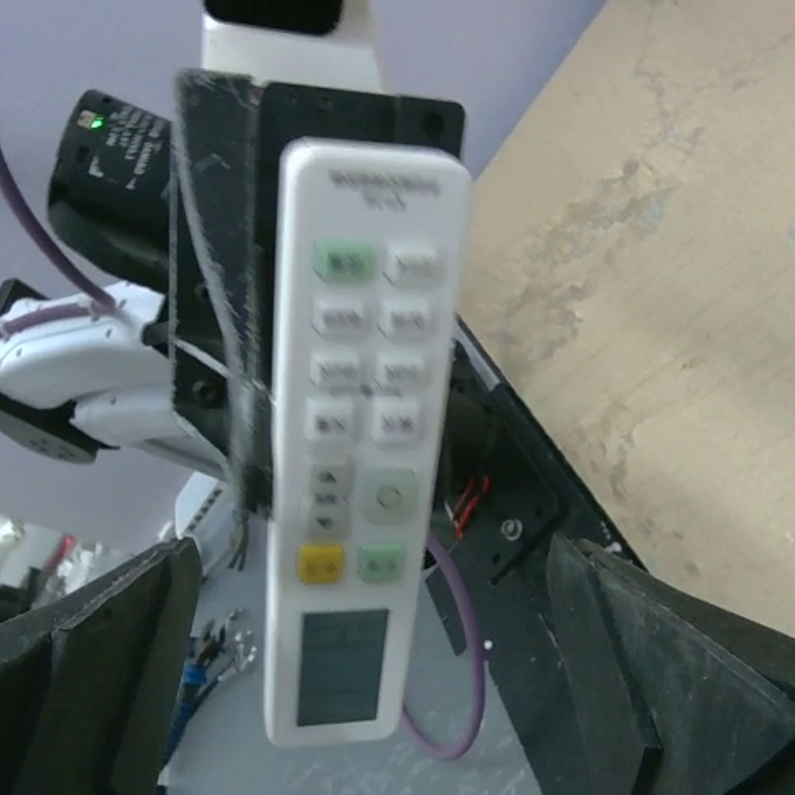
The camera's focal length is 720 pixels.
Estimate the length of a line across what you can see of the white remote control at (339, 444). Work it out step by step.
Actual size ≈ 3.6 cm
Opposite edges: (274, 440), (438, 451)
Size in pixels = sqrt((438 - 274)^2 + (451 - 440)^2) = 164 px
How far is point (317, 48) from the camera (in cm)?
22.1
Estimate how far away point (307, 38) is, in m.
0.219
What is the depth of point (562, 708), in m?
0.373
